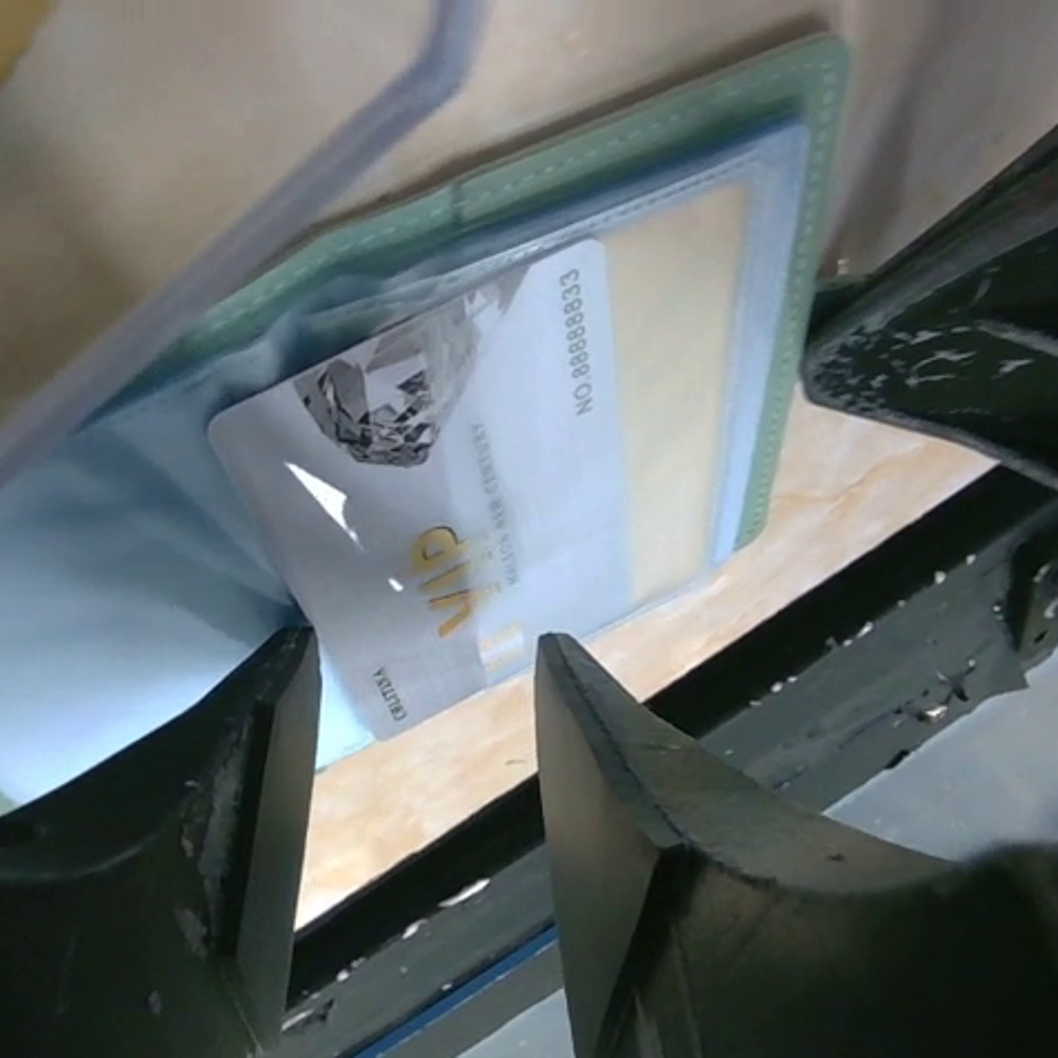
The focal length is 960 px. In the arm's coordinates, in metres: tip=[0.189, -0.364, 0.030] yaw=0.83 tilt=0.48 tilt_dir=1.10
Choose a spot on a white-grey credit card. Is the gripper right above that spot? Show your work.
White-grey credit card: pixel (443, 476)
Going straight down, the gripper lands at: (389, 609)
Gap right in the picture ≈ 0.009 m
Gap up in the picture ≈ 0.026 m
Picture right, in the arm's axes = (cos(yaw), sin(yaw)) = (cos(0.83), sin(0.83)) = (0.675, 0.738)
Picture up, in the arm's axes = (-sin(yaw), cos(yaw)) = (-0.738, 0.675)
Move = gap right × picture right + gap up × picture up = 0.009 × (0.675, 0.738) + 0.026 × (-0.738, 0.675) = (-0.013, 0.024) m
New position = tip + move = (0.189, -0.364) + (-0.013, 0.024) = (0.176, -0.340) m
Distance to move = √((-0.013)² + 0.024²) = 0.027 m
Lined up (within 0.02 m)? 0.027 ≥ 0.02, so no
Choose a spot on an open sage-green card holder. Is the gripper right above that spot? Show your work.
Open sage-green card holder: pixel (781, 267)
Going straight down, the gripper lands at: (389, 609)
Gap right in the picture ≈ 0.066 m
Gap up in the picture ≈ 0.047 m
Picture right, in the arm's axes = (cos(yaw), sin(yaw)) = (cos(0.83), sin(0.83)) = (0.675, 0.738)
Picture up, in the arm's axes = (-sin(yaw), cos(yaw)) = (-0.738, 0.675)
Move = gap right × picture right + gap up × picture up = 0.066 × (0.675, 0.738) + 0.047 × (-0.738, 0.675) = (0.010, 0.080) m
New position = tip + move = (0.189, -0.364) + (0.010, 0.080) = (0.199, -0.284) m
Distance to move = √(0.010² + 0.080²) = 0.081 m
Lined up (within 0.02 m)? 0.081 ≥ 0.02, so no
